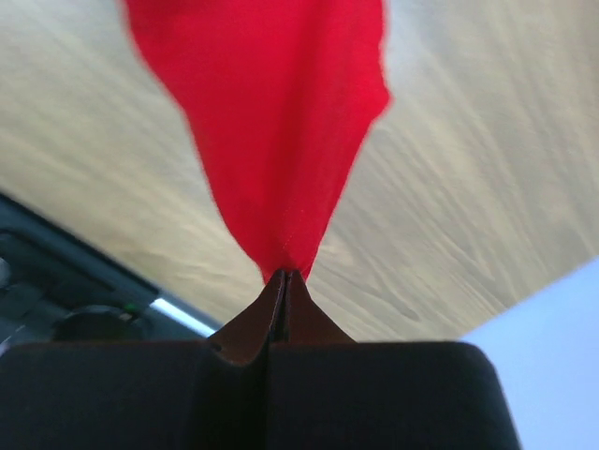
### Is the spot at (125, 131) or the spot at (393, 361) the nearer one?
The spot at (393, 361) is the nearer one.

### Camera distance of the spot at (93, 71)? Use millimetres.
Approximately 191 mm.

### Report the depth value at the spot at (537, 333). Use millimetres.
The spot at (537, 333) sits about 349 mm away.

### Which object lies further away from the lens, the spot at (347, 86) or the spot at (278, 329)?
Probably the spot at (347, 86).

### Let me know the depth of the spot at (140, 100). Use millimetres.
That's 203 mm.

### how far is it the spot at (140, 100) to the spot at (537, 333)
Use millimetres.
About 389 mm, straight-line.

